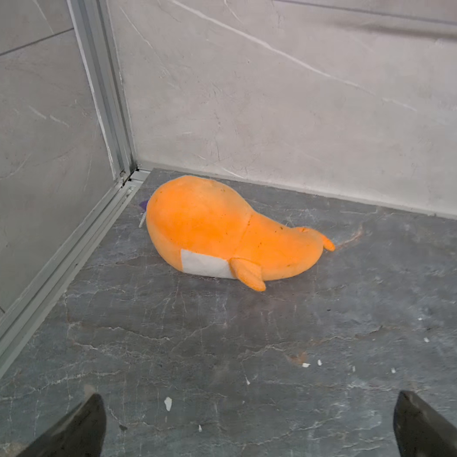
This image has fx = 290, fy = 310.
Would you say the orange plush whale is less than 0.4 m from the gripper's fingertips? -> Yes.
